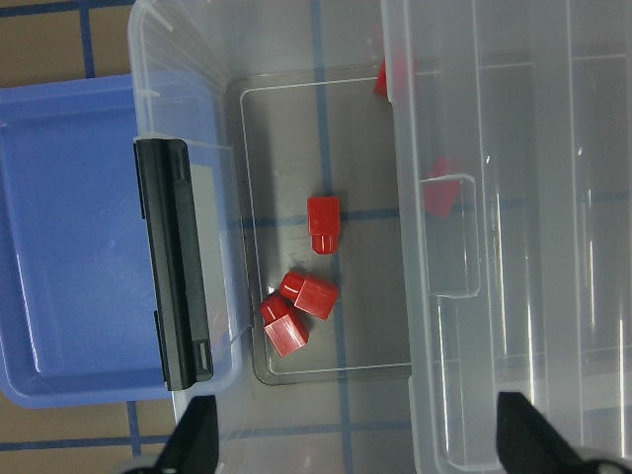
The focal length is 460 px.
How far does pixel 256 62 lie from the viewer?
0.452 metres

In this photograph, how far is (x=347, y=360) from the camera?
0.498 metres

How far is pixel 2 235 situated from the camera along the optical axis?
19.06 inches

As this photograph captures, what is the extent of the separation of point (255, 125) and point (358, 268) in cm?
18.4

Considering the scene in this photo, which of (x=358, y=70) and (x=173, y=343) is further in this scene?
(x=358, y=70)

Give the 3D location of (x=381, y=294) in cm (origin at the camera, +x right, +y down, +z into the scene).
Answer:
(6.8, 6.0, 49.0)

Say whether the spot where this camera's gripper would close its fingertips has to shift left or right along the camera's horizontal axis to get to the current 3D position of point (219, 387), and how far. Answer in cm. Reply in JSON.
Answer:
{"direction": "left", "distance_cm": 9.9}

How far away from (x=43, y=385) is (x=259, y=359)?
0.234m

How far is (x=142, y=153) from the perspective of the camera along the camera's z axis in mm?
309

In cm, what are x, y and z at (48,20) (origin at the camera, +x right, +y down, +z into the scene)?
(-27.9, -22.6, 47.1)

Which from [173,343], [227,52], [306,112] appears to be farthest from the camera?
[306,112]

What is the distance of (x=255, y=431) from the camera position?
51.0 centimetres

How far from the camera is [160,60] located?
1.076ft

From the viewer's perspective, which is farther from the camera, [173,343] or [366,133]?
[366,133]

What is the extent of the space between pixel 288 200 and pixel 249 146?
7.0 cm

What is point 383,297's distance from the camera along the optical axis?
491 millimetres

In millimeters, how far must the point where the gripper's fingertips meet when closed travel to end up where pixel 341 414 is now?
371

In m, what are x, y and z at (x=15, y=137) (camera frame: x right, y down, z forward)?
(-0.319, -0.107, 0.480)

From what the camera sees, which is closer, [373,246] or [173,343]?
[173,343]

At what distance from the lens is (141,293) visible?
0.496 m

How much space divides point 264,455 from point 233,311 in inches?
7.13

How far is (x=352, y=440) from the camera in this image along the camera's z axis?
1.671 feet

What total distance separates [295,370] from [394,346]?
0.364 feet

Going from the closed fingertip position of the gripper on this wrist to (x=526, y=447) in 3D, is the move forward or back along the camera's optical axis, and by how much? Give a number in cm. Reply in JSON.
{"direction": "back", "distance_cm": 3.7}

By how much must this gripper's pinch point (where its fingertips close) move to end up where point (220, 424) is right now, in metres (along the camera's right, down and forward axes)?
(-0.101, 0.110, 0.254)

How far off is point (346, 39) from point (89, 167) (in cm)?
29.5

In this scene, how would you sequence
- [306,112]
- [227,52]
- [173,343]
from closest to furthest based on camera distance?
[173,343]
[227,52]
[306,112]
